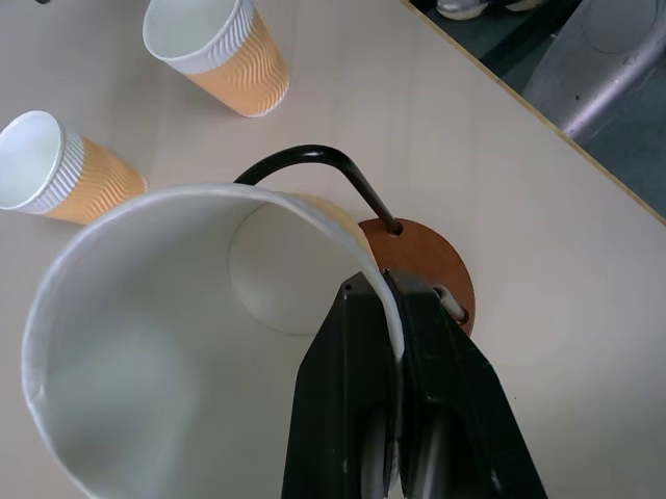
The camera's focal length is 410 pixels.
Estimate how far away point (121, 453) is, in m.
0.08
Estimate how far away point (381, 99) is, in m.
0.28
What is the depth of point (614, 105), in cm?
46.8
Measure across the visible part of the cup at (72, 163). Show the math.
True size ~ 6.3 cm
Edges: (62, 219), (78, 134)
Size in pixels = sqrt((78 - 62)**2 + (219 - 134)**2) = 86 px
